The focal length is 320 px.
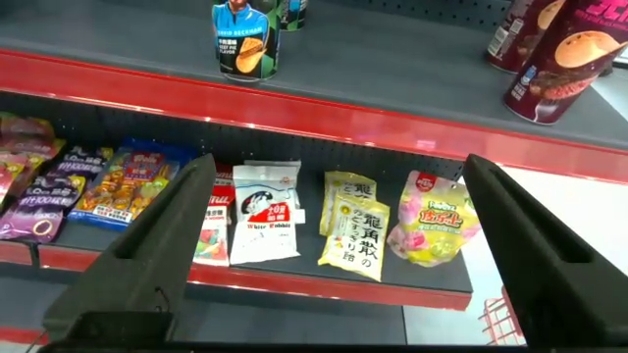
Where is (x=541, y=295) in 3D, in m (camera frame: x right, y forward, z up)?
(0.059, 0.083, -0.029)

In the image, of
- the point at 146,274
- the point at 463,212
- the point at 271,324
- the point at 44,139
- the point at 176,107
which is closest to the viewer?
the point at 146,274

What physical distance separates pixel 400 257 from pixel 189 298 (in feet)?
2.088

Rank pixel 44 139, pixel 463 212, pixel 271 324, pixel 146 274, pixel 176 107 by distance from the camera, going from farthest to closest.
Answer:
1. pixel 271 324
2. pixel 44 139
3. pixel 463 212
4. pixel 176 107
5. pixel 146 274

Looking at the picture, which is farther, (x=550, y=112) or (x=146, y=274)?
(x=550, y=112)

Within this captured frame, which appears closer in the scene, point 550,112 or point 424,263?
point 550,112

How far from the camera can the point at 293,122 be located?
34.8 centimetres

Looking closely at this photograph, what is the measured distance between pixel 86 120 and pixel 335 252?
65.3cm

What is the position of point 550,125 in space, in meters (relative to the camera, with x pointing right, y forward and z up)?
(0.280, 0.381, 0.066)

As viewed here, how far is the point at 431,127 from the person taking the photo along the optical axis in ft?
1.170

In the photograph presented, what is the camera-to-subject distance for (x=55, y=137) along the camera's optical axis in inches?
31.30

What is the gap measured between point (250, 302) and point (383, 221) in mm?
500

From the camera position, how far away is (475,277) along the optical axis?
128.0 cm

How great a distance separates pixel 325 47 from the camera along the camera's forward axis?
429mm

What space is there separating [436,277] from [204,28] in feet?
2.064

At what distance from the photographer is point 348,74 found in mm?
385

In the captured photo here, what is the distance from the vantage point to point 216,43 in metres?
0.322

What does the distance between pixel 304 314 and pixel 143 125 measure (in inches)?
26.91

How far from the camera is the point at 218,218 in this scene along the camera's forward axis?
0.671 metres

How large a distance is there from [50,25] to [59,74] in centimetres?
8.9

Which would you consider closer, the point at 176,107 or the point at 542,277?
the point at 542,277

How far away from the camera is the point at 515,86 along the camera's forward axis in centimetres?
38.0

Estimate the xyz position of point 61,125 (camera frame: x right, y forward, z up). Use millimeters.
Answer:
(-601, 779, 134)
